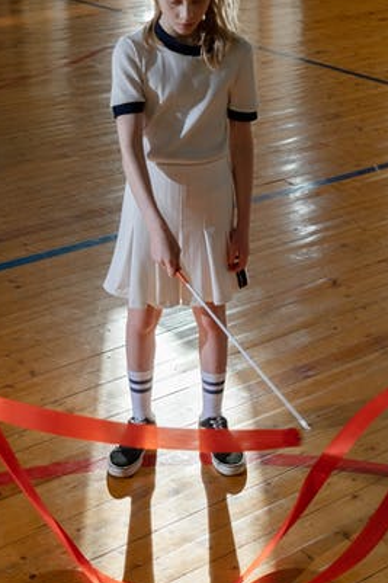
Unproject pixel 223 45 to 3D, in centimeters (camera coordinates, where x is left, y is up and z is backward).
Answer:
(-6, 53, -233)

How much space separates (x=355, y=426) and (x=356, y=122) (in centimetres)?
383

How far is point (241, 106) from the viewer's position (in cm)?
241

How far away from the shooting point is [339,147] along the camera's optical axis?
5454 millimetres

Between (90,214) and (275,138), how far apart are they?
1.37 meters

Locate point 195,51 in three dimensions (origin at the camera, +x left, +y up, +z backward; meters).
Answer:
(0.00, 0.52, -2.33)

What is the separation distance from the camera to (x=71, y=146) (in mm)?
5544

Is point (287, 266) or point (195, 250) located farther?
point (287, 266)

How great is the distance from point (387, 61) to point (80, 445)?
16.1ft

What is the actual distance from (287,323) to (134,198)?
1302mm

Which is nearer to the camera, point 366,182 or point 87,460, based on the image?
point 87,460

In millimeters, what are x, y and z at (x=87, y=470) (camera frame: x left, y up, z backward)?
(278, -469, -2819)

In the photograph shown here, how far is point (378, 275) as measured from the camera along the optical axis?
13.0 feet

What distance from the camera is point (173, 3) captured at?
87.7 inches

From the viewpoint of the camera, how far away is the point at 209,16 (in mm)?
2328

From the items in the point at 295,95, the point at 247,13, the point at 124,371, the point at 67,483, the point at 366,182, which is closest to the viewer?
the point at 67,483

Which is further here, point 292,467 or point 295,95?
point 295,95

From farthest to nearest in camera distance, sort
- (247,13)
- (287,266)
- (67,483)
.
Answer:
(247,13), (287,266), (67,483)

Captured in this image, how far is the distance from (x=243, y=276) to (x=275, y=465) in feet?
1.81

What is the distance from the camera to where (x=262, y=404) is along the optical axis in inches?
123

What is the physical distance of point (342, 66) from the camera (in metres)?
7.06

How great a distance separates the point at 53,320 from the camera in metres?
3.66

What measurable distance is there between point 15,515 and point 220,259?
0.81 meters
